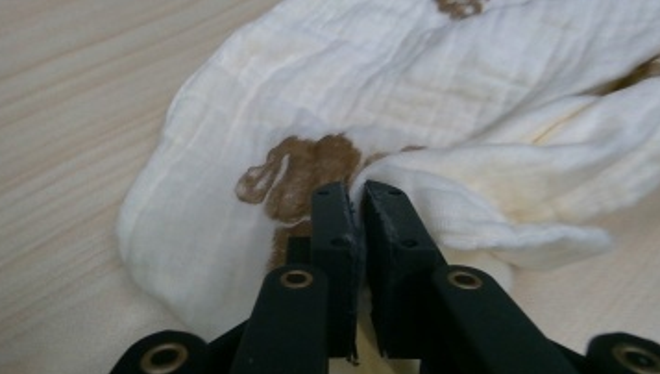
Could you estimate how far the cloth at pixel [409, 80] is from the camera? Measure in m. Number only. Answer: 0.167
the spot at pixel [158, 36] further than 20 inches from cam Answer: Nope.
